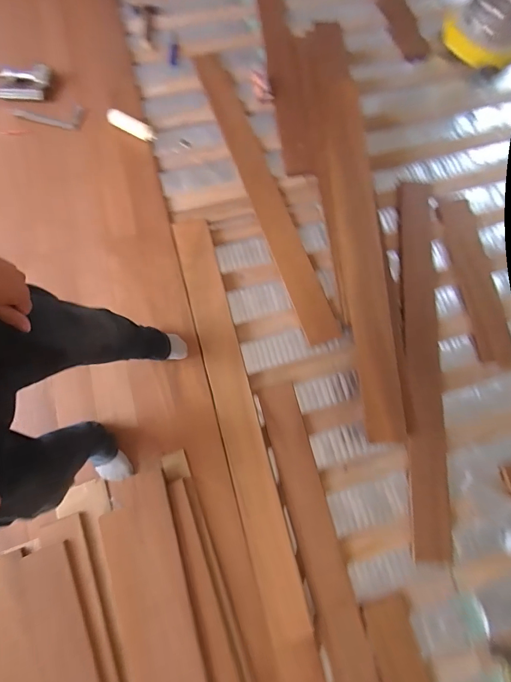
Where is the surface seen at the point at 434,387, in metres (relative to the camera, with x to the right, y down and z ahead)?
(0.747, 0.192, 1.469)

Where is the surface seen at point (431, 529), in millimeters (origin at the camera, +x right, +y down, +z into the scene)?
(648, 692, 1309)

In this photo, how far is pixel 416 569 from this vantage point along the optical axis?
4.147 ft

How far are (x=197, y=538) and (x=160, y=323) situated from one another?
83.0 cm

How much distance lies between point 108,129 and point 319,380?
1.52m

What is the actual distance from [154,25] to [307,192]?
1414 mm

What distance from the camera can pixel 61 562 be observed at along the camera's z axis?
1.21m

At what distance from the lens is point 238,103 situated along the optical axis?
5.899 ft

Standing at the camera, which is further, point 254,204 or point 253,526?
point 254,204

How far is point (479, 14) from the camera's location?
1.79 m

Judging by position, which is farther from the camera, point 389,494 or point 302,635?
point 389,494

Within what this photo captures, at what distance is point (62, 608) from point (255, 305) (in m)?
1.25

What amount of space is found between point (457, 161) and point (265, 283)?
3.986 ft

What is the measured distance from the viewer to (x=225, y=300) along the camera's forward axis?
4.766 feet

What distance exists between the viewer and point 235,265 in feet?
5.25

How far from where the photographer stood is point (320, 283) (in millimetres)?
1527

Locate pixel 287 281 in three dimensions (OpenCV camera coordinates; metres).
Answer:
(0.144, -0.266, 1.561)

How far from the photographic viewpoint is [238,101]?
1794 millimetres

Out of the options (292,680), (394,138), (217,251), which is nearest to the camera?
(292,680)

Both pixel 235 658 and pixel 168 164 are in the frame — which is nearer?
pixel 235 658

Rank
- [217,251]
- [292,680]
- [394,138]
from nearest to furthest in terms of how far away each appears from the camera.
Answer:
[292,680], [217,251], [394,138]

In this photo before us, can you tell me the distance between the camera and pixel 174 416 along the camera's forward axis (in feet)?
4.55

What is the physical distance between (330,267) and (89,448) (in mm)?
1149
